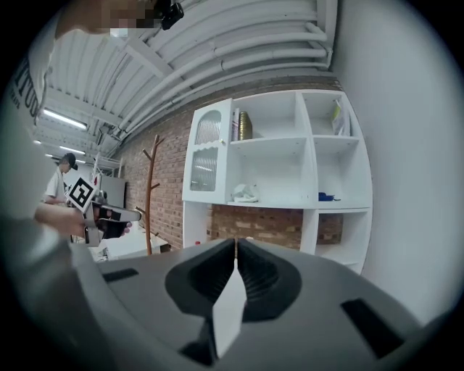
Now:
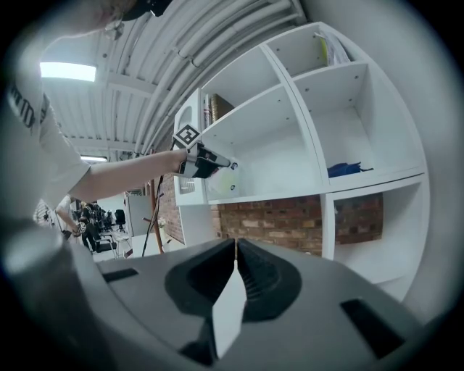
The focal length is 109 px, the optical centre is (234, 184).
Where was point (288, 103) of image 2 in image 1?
[301, 145]
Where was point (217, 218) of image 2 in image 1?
[209, 216]
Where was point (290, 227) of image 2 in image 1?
[276, 230]
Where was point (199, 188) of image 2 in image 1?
[222, 189]
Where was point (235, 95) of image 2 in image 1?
[256, 116]
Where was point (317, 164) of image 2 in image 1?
[313, 192]
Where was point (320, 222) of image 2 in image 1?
[299, 228]
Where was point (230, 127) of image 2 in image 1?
[254, 147]
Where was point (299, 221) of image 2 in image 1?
[284, 226]
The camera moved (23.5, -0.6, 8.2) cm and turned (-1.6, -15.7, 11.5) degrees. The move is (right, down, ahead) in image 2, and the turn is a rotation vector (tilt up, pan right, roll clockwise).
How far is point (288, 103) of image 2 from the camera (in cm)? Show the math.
Match in image 1: (301, 145)
Lens distortion: too large to triangulate
Depth: about 31.8 cm
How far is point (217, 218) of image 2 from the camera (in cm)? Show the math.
Match in image 1: (209, 216)
Lens distortion: small
Without the rotation = (209, 216) rotated by (1.6, 15.7, -11.5) degrees = (246, 213)
Shift in x = 246 - 217 = 29 px
Pixels from centre = 246 - 234 = 12 px
Depth = (focal length * move right - pixels from centre * move ahead) / shift = (109 * 23.5 - 12 * 8.2) / 29 = (2561.5 - 98.4) / 29 = 2463.1 / 29 = 84.9 cm
